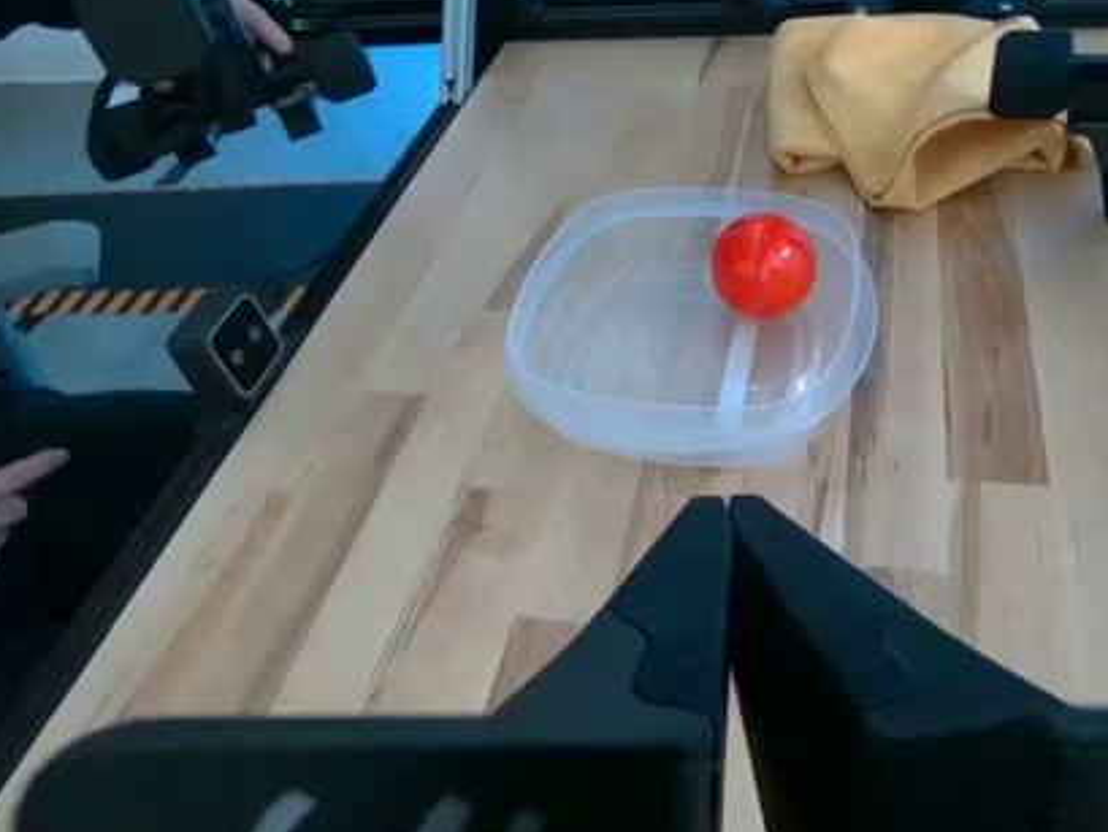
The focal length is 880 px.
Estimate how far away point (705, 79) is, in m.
0.700
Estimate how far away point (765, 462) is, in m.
0.420
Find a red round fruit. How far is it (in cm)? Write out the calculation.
Position in the image: (762, 247)
Edges: (763, 212), (763, 315)
Size in the image = 315 - 212 = 103 px
Physical size ≈ 5.5 cm
Distance = focal length × physical size / size in the image = 880 × 5.5 / 103 = 47.0 cm
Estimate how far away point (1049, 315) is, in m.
0.469
